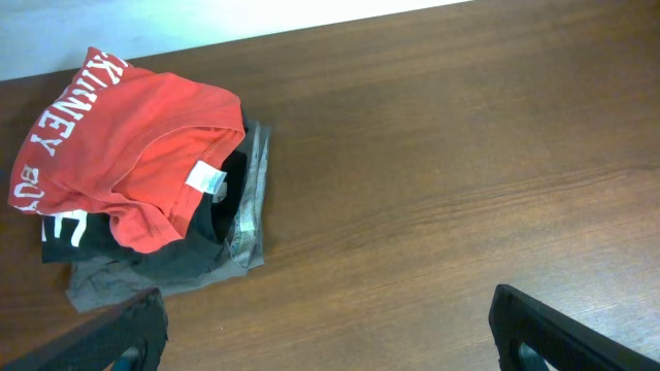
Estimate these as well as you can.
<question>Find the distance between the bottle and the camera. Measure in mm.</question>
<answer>not in the image</answer>
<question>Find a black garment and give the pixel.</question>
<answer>[218, 210]</answer>
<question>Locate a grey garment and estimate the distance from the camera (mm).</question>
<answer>[156, 270], 385 mm</answer>
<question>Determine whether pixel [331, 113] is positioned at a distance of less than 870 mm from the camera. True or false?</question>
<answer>true</answer>
